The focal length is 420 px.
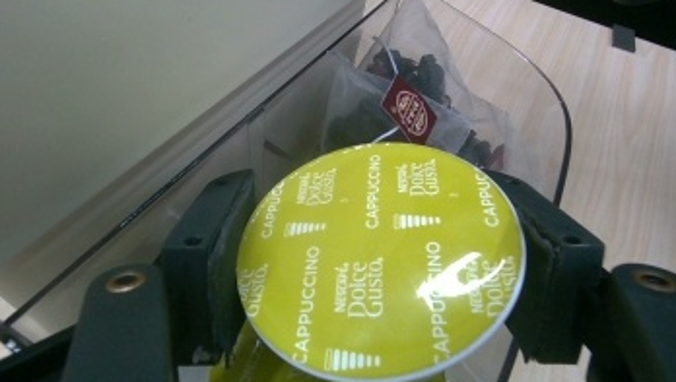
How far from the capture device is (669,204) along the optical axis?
278mm

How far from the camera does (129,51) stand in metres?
0.069

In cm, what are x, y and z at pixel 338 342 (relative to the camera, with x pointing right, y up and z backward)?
(0.0, -2.4, -6.7)

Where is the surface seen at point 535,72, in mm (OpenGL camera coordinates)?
(68, 41, -146)

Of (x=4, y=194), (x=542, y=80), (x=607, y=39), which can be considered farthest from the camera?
(x=607, y=39)

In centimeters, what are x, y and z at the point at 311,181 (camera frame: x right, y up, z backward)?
(-0.6, 0.2, -8.9)

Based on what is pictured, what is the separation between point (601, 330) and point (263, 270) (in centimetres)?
5.7

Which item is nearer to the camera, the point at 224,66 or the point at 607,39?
the point at 224,66

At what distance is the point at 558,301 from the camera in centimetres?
7.3

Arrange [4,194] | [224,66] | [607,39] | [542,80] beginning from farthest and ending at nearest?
[607,39] → [542,80] → [224,66] → [4,194]

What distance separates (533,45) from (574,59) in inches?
1.44

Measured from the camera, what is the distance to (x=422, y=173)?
8.5cm

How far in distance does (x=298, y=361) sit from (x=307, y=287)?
0.040ft

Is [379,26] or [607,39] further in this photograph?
[607,39]

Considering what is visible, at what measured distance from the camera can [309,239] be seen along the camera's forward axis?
8.0 centimetres

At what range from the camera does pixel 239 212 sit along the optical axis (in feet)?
0.272

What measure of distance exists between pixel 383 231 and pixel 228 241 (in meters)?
0.028

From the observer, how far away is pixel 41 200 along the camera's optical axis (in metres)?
0.067

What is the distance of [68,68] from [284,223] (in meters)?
0.045

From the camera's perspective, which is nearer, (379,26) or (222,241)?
(222,241)

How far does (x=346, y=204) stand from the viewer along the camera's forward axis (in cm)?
8.3

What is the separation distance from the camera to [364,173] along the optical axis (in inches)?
3.42
